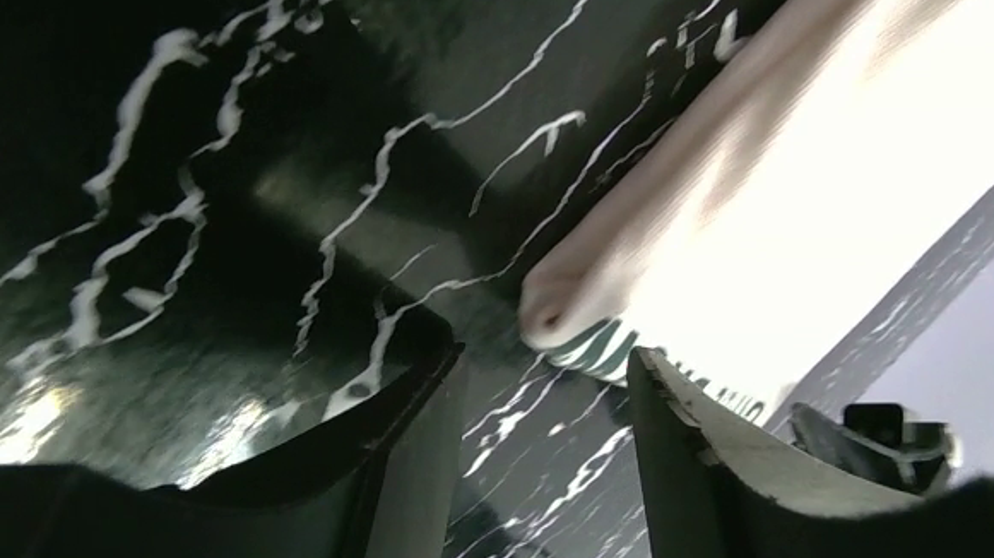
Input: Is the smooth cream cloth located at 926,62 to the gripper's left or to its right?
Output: right
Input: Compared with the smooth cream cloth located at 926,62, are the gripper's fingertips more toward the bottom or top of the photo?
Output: bottom
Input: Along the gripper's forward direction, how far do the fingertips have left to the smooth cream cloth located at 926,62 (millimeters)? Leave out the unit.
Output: 46
